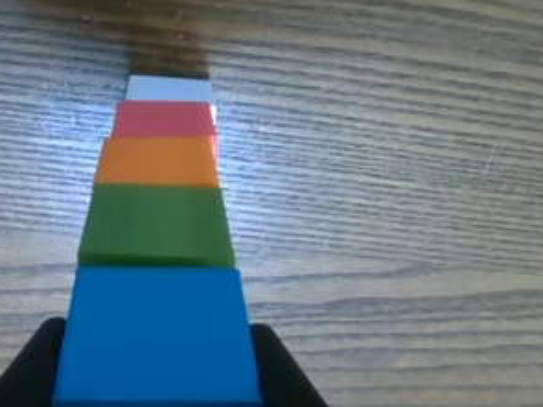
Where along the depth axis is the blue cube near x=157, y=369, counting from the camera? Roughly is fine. 79 mm
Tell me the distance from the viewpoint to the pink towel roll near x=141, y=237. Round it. I can't answer that: there isn't a pink towel roll in the photo.
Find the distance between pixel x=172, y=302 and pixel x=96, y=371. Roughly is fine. 16 mm
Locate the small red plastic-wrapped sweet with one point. I don't see a small red plastic-wrapped sweet.
